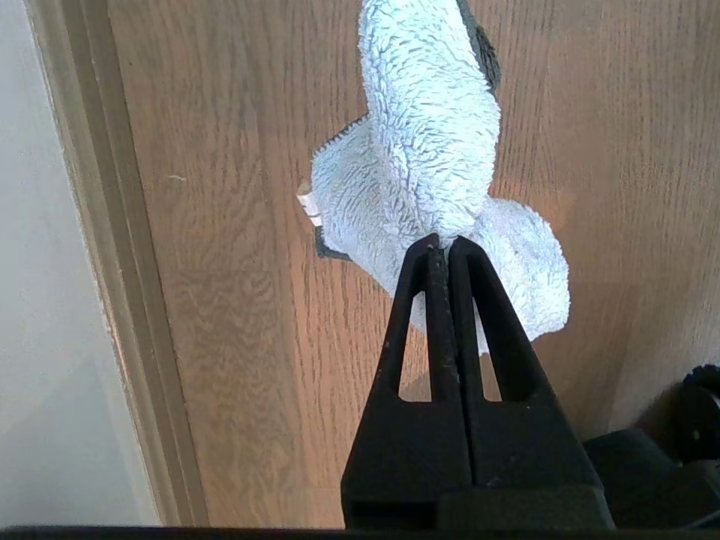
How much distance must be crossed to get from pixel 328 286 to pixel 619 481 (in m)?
0.33

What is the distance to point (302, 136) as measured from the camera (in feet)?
1.47

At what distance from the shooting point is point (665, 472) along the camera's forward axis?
0.41m

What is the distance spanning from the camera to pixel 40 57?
0.36m

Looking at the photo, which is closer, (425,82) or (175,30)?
(425,82)

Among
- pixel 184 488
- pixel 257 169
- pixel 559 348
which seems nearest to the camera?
pixel 257 169

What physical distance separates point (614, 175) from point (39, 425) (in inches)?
20.55

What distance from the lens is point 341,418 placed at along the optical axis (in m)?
0.58

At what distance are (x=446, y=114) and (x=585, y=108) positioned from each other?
0.35m

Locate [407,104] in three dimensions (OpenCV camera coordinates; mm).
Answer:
(13, -43, 126)

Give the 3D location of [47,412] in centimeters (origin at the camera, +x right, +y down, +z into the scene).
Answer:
(-23.8, 10.9, 39.1)

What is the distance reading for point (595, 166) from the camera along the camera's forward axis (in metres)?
0.43

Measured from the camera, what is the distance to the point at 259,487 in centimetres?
63.0

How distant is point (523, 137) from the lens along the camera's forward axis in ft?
1.41

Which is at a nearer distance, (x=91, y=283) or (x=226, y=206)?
(x=91, y=283)

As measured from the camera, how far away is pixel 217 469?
62.2 cm

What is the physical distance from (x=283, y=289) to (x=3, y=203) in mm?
241

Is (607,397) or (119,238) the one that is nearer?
(119,238)

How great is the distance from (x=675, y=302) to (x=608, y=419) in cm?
16.1

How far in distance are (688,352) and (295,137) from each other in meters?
0.47

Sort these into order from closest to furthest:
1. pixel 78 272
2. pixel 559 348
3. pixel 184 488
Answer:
pixel 78 272 < pixel 559 348 < pixel 184 488

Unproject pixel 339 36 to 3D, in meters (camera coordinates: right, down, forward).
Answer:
(-0.016, -0.194, 0.410)

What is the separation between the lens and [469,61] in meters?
0.14
